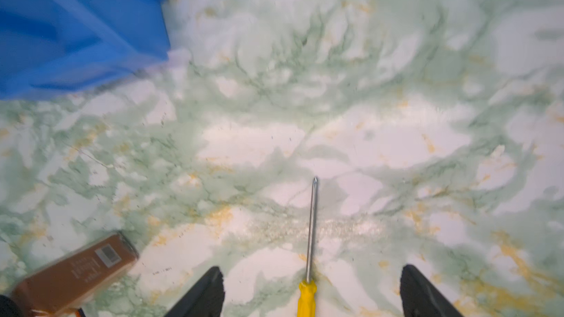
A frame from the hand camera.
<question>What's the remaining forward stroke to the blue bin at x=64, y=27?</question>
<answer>0.214 metres</answer>
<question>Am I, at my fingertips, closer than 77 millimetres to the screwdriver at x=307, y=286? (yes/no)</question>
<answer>No</answer>
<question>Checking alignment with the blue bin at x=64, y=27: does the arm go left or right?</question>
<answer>Left</answer>
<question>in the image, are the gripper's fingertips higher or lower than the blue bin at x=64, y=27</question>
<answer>Lower</answer>
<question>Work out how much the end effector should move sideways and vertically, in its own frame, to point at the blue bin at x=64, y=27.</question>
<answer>0.256 metres left, 0.087 metres up</answer>
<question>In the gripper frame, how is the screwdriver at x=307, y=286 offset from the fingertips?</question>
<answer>0.008 metres right, 0.120 metres down, 0.081 metres forward</answer>
